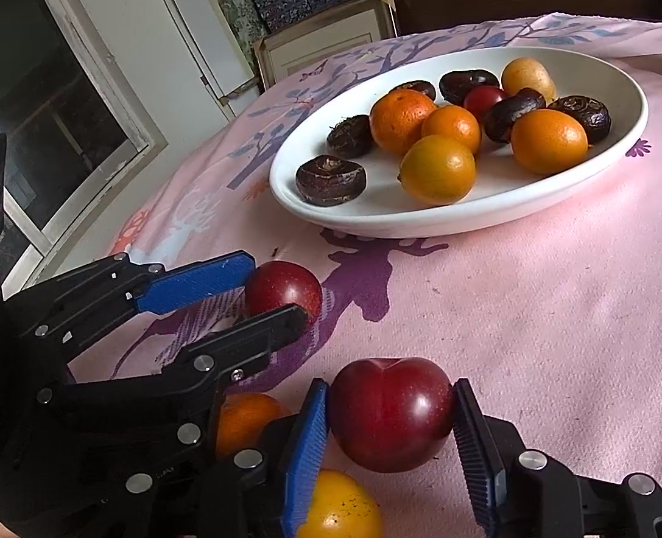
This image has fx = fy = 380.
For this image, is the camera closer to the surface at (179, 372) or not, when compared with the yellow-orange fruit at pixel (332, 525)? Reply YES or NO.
NO
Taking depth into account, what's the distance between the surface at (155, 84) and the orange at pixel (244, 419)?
Looks like 1461 mm.
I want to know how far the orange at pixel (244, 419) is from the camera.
I'd estimate 122 mm.
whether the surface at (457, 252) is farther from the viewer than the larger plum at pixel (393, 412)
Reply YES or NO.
YES
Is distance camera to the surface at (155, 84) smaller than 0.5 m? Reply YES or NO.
NO
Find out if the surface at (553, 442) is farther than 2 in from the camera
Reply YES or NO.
YES
